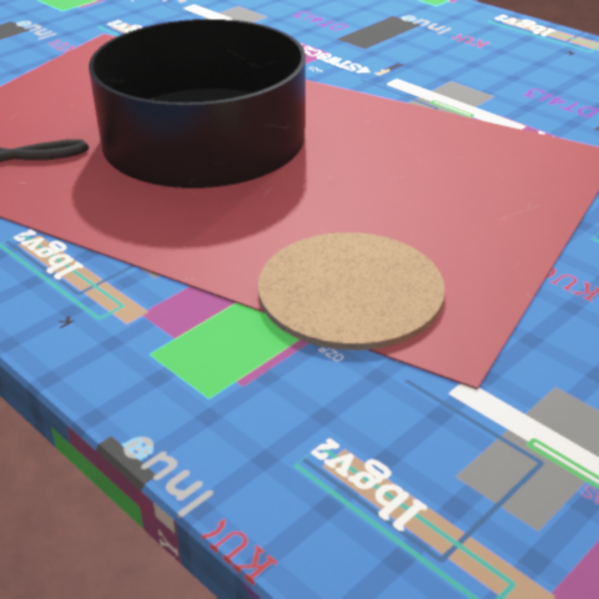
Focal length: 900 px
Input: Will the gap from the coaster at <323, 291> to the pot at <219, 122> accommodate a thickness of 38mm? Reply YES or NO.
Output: YES
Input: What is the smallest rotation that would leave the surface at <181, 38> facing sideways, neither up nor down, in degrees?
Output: 0
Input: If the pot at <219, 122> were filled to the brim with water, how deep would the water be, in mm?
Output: 46
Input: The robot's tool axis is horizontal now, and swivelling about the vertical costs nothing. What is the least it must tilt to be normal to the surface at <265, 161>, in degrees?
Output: 1
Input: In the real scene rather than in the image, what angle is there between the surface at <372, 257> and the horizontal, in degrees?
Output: 0
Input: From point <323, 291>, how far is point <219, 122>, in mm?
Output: 120
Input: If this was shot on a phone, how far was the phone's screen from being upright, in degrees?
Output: 37
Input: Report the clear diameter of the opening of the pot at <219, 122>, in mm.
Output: 119
